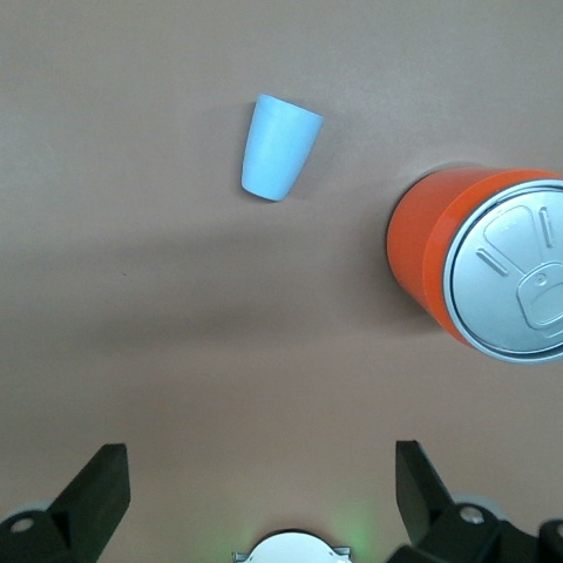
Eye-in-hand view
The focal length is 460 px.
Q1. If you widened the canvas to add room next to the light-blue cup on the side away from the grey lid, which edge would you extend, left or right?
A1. left

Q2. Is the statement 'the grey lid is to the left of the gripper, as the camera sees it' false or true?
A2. false

